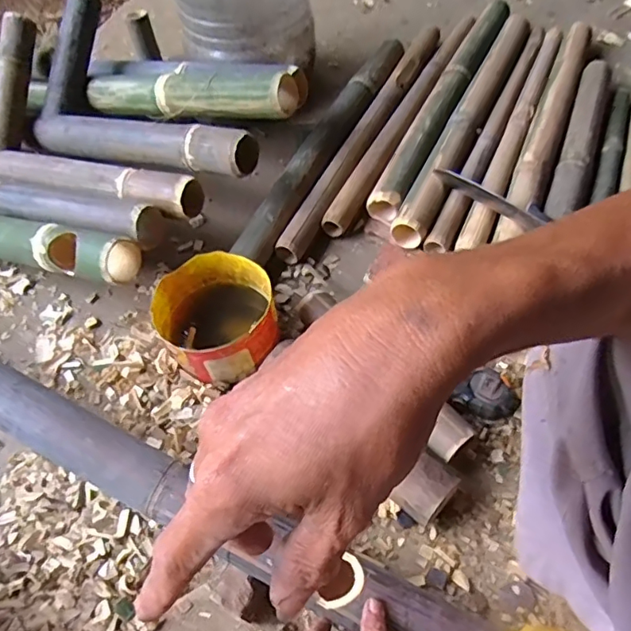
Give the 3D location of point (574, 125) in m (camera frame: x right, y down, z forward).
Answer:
(0.407, -0.300, 0.859)

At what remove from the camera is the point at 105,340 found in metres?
0.758

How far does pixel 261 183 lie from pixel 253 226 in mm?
167

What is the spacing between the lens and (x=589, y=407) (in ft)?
0.798

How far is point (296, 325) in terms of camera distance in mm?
754

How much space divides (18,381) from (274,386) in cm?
53.3

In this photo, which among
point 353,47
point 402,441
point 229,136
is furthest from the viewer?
point 353,47

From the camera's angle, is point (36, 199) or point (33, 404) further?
point (36, 199)

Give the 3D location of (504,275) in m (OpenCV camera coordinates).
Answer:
(0.060, -0.013, 0.175)

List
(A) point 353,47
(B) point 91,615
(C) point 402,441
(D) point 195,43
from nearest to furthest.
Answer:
1. (C) point 402,441
2. (B) point 91,615
3. (D) point 195,43
4. (A) point 353,47

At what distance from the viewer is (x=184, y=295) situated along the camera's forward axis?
0.741 metres

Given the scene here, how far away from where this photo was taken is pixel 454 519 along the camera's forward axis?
1.973 ft

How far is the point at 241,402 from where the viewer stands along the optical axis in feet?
0.623

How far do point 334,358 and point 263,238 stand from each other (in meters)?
0.625

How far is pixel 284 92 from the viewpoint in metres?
0.808

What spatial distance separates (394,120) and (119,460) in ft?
2.248

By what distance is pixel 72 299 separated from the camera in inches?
31.39

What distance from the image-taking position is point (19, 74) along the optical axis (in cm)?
88.8

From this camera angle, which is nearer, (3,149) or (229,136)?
(229,136)

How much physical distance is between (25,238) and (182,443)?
34.3 cm

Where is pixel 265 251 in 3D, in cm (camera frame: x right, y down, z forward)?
(-7.0, -9.1, 77.4)

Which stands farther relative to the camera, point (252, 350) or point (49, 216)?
point (49, 216)

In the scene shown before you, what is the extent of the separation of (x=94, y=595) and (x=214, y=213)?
0.567 metres
